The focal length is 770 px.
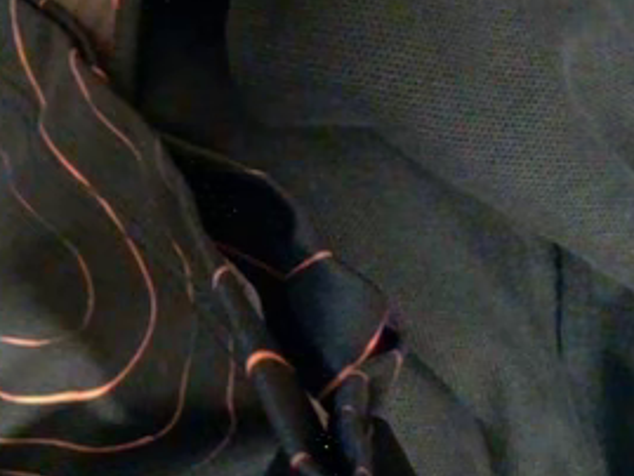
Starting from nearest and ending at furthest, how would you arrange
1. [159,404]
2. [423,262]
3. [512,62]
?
[512,62] → [423,262] → [159,404]

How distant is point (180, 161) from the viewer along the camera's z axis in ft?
0.474

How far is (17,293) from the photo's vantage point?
0.520 ft

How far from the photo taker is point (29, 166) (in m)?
0.160

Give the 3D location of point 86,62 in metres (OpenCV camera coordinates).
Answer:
(-0.047, -0.036, 0.155)

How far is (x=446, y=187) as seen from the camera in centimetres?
13.7

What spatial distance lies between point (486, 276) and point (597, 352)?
0.031 meters

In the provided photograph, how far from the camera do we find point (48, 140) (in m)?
0.159

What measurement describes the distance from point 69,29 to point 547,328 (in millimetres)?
115

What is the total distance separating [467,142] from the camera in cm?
11.5

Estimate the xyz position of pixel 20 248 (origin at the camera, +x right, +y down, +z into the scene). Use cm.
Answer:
(-6.1, 0.2, 15.9)

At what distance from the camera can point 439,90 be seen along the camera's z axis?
112 millimetres

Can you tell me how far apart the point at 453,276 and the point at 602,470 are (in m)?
0.051

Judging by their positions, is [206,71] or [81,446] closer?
[206,71]

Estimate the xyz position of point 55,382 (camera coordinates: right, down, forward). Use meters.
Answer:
(-0.054, 0.030, 0.160)

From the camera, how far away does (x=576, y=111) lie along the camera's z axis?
0.389ft

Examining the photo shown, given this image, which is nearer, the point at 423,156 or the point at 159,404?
the point at 423,156

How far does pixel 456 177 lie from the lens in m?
0.119

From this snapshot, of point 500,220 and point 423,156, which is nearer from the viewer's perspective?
point 423,156

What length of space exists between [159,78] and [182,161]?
0.016 metres

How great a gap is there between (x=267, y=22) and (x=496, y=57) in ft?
0.113

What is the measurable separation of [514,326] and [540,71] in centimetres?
4.8

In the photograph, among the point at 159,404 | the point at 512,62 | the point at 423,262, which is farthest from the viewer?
the point at 159,404
